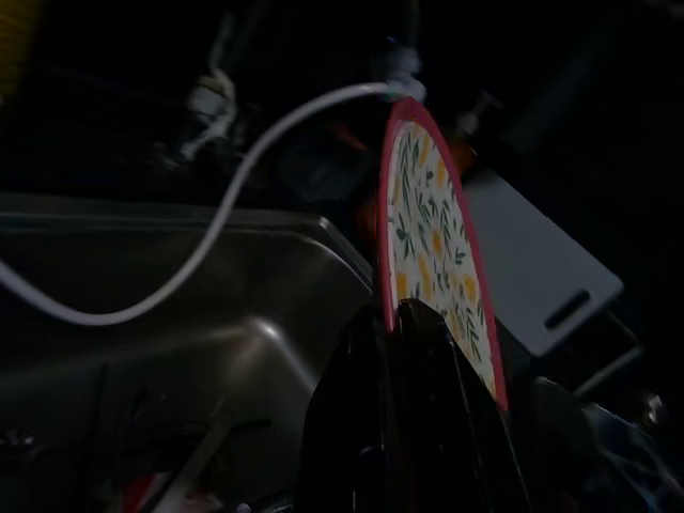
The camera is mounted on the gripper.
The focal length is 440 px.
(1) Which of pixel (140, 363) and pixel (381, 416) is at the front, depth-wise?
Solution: pixel (381, 416)
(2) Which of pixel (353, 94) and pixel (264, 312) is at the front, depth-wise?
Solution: pixel (353, 94)
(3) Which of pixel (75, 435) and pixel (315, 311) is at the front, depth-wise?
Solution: pixel (75, 435)
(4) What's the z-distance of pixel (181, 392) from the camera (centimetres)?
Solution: 53.2
